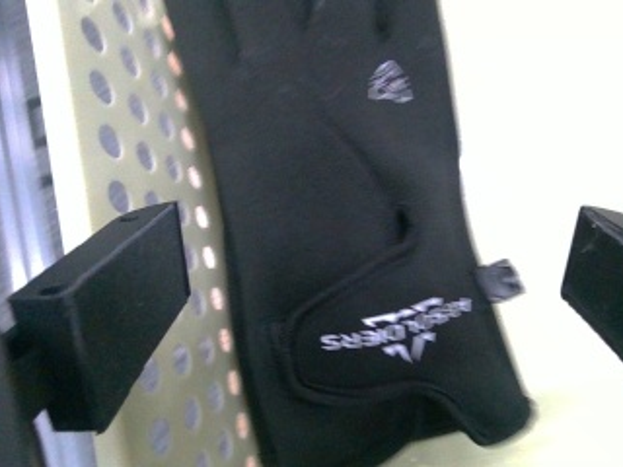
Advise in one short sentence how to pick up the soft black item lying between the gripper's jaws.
Pinch a fold of its fabric firmly and lift it slowly, since it is soft and will bend.
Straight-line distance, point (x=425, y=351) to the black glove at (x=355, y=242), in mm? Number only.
40
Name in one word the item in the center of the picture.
Glove
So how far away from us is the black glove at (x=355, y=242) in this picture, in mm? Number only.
131
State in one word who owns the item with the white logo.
Unknown
